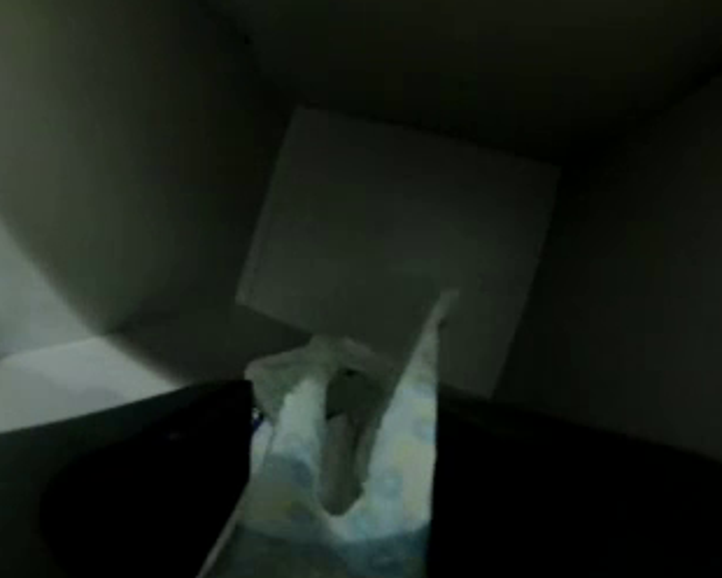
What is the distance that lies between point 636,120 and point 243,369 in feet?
1.032

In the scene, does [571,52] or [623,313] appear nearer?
[571,52]

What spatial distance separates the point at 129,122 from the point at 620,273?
0.302 meters

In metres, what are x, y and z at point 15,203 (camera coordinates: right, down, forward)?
(-0.159, -0.032, 0.115)

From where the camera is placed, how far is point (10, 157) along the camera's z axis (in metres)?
0.104

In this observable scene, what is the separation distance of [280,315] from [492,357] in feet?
0.714

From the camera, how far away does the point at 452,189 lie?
0.326 metres

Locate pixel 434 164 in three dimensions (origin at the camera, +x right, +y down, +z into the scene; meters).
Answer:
(0.073, -0.119, 0.325)

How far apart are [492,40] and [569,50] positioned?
0.041 meters

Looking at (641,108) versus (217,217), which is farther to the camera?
(217,217)

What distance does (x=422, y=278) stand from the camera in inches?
13.51

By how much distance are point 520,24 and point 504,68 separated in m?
0.045

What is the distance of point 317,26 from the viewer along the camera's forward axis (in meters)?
0.182

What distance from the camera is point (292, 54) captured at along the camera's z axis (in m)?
0.229

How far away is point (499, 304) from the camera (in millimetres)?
336

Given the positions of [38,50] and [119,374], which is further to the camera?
[119,374]

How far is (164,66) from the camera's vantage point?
0.164 meters

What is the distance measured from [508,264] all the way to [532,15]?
237mm

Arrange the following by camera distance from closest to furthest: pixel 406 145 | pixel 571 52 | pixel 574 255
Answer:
pixel 571 52 < pixel 574 255 < pixel 406 145

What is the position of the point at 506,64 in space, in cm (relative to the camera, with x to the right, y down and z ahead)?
(8.9, -12.6, 17.2)

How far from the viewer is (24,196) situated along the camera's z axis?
4.66 inches

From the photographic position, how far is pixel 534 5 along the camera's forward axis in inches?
4.62

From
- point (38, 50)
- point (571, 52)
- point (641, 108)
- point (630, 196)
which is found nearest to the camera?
point (38, 50)
